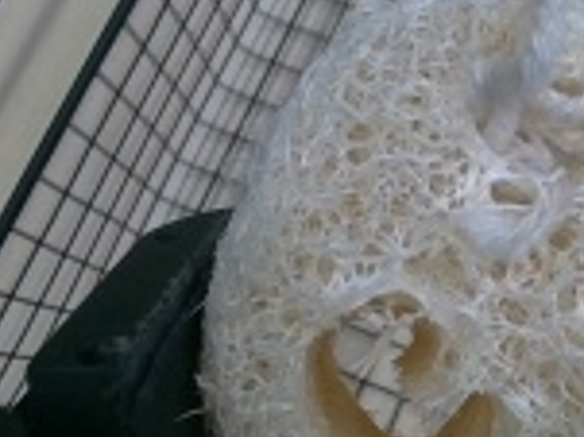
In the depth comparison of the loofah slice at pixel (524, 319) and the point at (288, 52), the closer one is the loofah slice at pixel (524, 319).
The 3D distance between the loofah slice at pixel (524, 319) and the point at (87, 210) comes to 21cm.
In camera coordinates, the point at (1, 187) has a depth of 27cm.
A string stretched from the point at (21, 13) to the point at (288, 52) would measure 9cm.
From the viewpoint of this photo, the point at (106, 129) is 27cm away.
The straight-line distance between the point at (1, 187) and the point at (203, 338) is 20cm.
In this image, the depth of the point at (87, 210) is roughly 26cm.
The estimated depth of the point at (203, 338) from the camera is 8cm.
